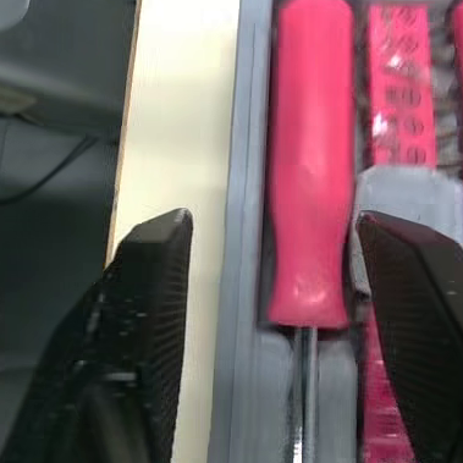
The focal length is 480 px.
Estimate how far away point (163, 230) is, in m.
0.10
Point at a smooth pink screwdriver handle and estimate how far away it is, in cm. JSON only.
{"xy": [310, 117], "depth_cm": 12.5}
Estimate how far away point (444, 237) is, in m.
0.09
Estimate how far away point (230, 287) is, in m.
0.12
